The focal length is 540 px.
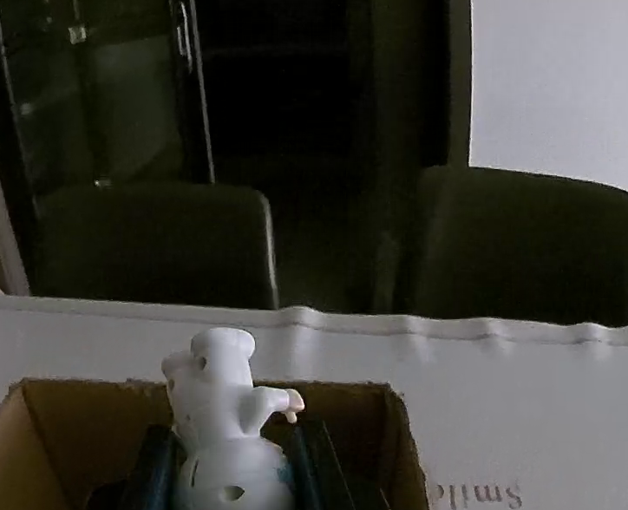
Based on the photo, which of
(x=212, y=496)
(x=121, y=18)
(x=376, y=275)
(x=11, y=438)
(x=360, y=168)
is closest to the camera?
(x=212, y=496)

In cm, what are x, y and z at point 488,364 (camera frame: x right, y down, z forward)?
(18.7, 11.1, 53.7)

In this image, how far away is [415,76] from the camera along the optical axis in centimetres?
149.5

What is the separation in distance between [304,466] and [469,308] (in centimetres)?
71.3

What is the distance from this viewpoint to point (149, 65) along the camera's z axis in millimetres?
1440

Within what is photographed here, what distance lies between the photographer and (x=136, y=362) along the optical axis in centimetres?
54.7

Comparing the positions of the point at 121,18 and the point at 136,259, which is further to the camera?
the point at 121,18

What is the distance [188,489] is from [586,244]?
0.771 metres

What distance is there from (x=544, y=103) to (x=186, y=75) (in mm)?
976

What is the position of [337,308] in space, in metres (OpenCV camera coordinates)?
(0.083, 0.182, 1.831)

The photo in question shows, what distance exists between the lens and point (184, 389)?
10.9 centimetres

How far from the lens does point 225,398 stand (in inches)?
4.09

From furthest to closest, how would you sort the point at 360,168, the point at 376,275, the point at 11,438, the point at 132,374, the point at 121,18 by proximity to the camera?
the point at 376,275 → the point at 360,168 → the point at 121,18 → the point at 132,374 → the point at 11,438

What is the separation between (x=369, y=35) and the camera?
4.743 ft

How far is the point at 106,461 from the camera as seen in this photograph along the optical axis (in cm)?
31.3

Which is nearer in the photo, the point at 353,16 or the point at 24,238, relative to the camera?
the point at 353,16

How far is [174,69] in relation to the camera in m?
1.434

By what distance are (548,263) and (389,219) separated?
96.2 centimetres

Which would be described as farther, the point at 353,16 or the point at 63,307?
the point at 353,16

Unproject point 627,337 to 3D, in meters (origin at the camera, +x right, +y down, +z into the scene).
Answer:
(0.386, 0.090, 0.566)

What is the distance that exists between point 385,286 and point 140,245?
119.5 centimetres

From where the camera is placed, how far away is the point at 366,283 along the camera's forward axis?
5.863ft

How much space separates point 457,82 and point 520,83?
6.58 inches
